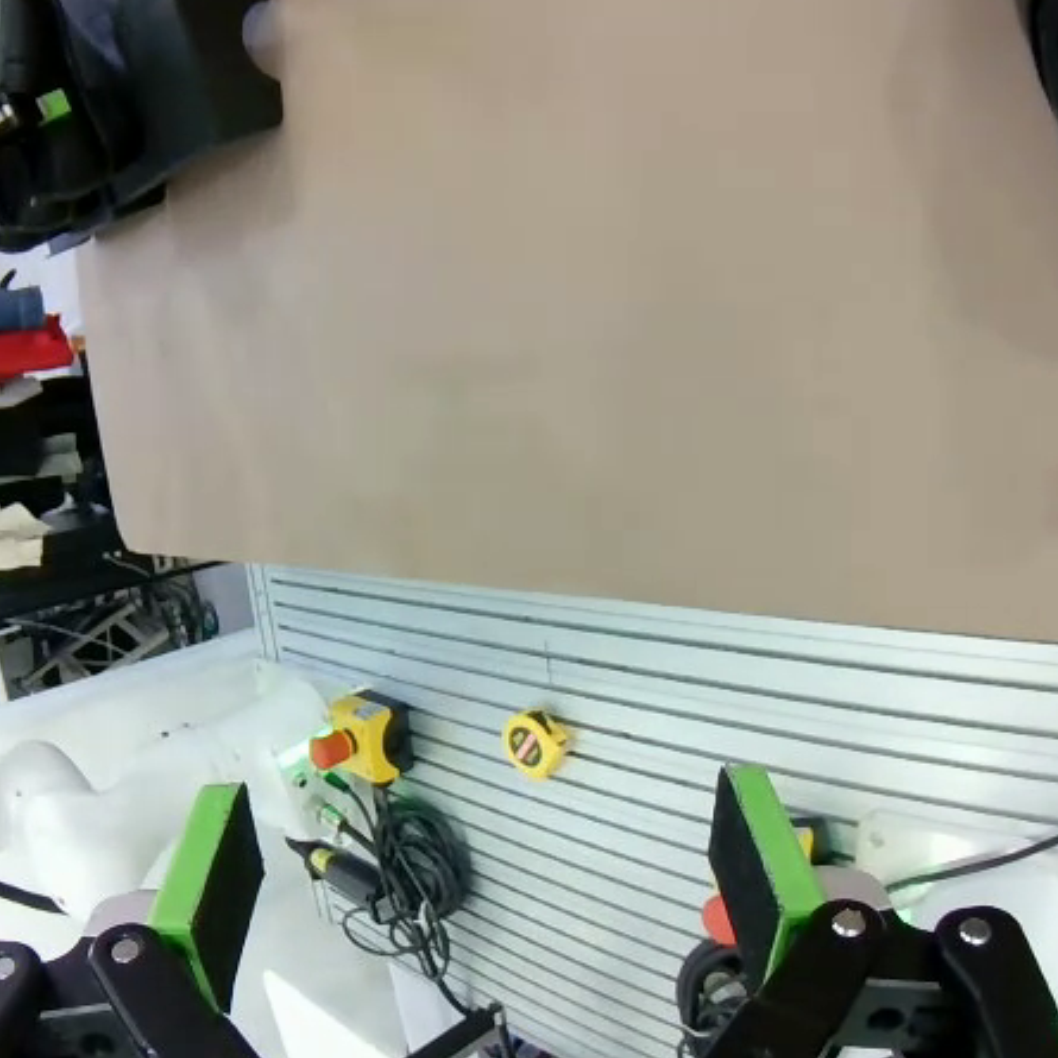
Teleop here, how wide is the yellow tape measure so I can set the jaws?
Approx. 6.0 centimetres

From where this photo was taken, how far away is the yellow tape measure?
Approx. 75.8 centimetres

